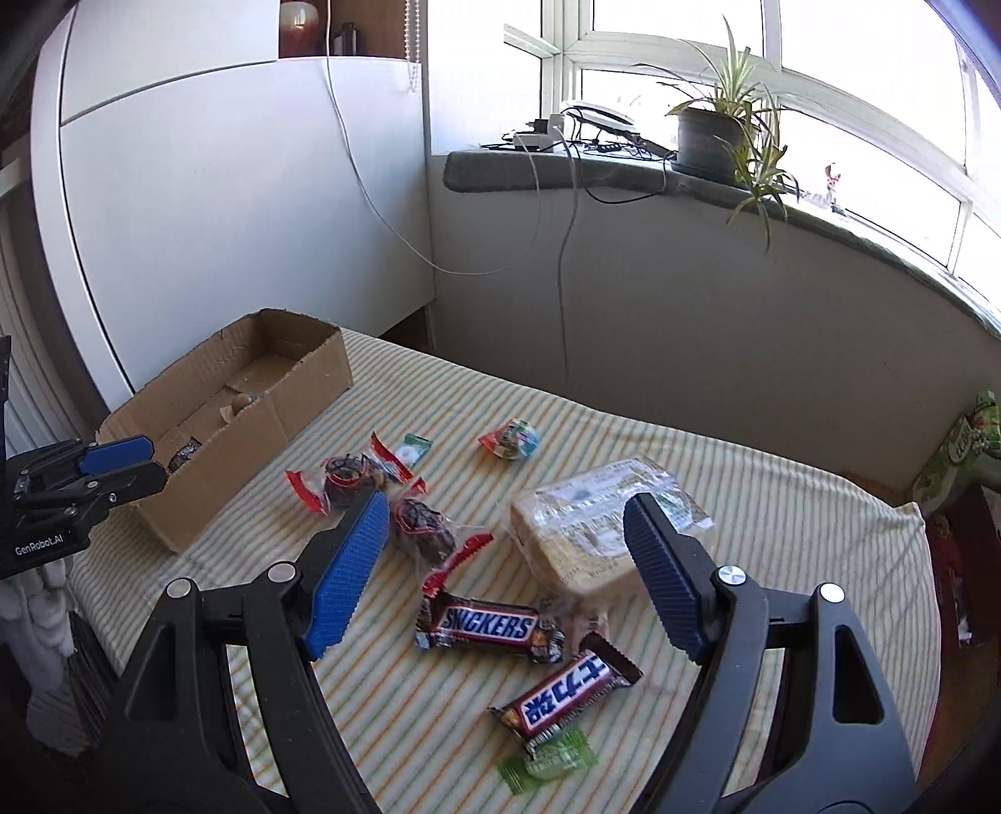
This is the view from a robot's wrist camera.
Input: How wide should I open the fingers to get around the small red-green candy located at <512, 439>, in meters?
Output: 0.040 m.
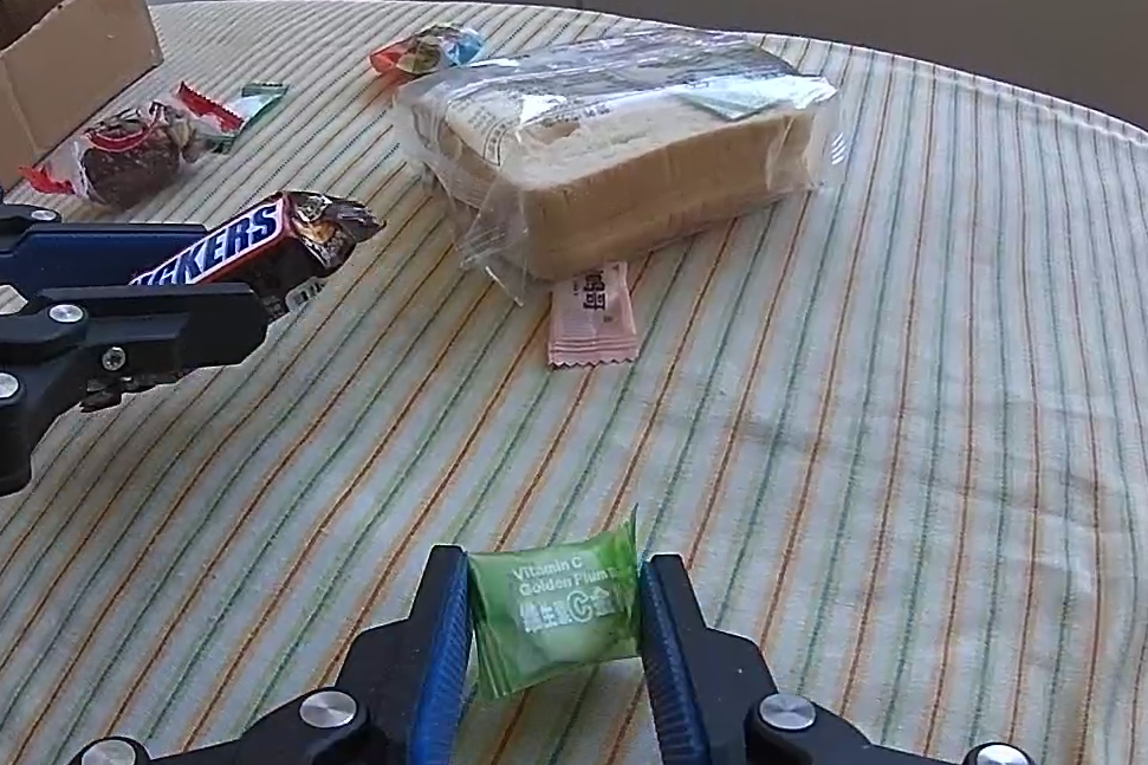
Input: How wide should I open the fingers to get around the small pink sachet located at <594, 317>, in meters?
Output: 0.022 m.
